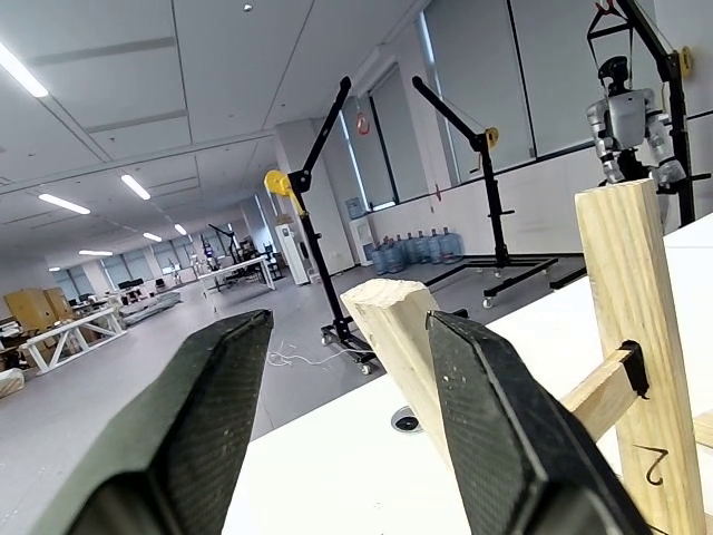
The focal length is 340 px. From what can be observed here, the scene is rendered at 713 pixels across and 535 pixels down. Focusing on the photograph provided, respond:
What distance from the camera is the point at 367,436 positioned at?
0.41 metres

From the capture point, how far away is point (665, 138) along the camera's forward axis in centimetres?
169.3

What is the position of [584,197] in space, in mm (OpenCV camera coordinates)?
(124, -51, 184)

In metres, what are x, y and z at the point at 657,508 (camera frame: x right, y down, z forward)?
(0.158, 0.113, 0.174)

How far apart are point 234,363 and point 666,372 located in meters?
0.20

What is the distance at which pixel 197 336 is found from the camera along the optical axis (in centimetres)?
7.4

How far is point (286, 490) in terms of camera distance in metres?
0.36

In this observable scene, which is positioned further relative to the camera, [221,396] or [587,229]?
[587,229]

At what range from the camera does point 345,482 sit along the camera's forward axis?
1.152 ft

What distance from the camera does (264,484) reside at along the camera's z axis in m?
0.39

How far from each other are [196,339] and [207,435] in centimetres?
2.1

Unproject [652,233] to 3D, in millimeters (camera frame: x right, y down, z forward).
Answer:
(144, -29, 165)

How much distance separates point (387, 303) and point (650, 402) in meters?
0.15

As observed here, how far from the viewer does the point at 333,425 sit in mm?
453

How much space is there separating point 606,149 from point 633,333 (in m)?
2.00

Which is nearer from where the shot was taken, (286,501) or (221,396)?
(221,396)

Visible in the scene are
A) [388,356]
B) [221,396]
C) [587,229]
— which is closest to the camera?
[221,396]

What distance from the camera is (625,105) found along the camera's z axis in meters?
1.58

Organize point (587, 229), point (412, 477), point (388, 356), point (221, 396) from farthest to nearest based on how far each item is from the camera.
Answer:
point (412, 477) > point (587, 229) > point (388, 356) > point (221, 396)

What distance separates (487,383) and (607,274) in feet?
0.53

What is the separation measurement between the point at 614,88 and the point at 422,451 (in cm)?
205.4

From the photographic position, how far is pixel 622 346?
0.565 ft

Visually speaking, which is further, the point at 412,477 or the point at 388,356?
the point at 412,477
